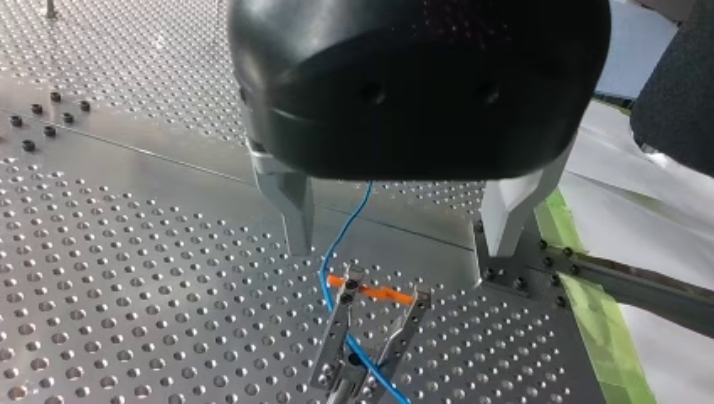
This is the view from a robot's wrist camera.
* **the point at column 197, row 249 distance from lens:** 40.5 centimetres
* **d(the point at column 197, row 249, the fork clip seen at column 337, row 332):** 24.2 centimetres
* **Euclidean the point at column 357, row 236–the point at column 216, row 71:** 34.2 centimetres
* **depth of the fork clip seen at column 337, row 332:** 19.5 centimetres
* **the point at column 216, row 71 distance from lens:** 67.4 centimetres
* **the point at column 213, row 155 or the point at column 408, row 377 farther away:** The point at column 213, row 155
